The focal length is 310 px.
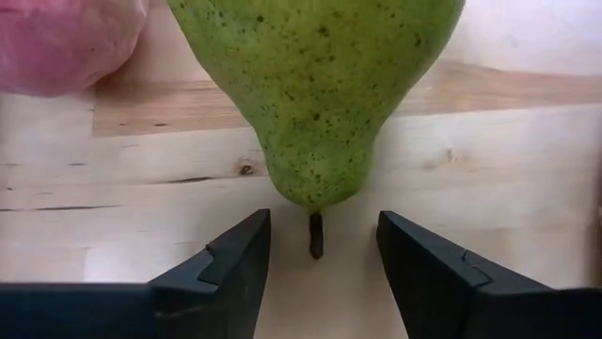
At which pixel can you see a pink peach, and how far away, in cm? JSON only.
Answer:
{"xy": [66, 42], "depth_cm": 8.8}

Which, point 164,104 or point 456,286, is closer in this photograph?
point 456,286

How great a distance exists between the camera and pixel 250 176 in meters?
0.119

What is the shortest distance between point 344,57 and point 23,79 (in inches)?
3.81

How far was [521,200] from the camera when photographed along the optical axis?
0.362 ft

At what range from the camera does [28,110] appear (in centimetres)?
13.0

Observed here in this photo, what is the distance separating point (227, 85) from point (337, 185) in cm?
3.9

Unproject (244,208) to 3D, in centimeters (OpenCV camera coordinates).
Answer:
(-2.2, 1.4, 11.7)

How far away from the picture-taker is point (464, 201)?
0.112 m

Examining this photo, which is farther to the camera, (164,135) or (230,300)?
(164,135)

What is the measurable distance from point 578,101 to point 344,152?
0.103 meters

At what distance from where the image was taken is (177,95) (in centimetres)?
12.7

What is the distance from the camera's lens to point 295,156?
0.268 ft

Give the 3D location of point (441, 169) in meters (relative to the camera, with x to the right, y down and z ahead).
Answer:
(0.052, -0.001, 0.115)

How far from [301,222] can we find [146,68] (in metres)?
0.093

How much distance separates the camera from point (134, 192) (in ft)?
0.399

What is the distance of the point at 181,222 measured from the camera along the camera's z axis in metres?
0.118

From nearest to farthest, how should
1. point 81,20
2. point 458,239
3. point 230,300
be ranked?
point 230,300
point 81,20
point 458,239
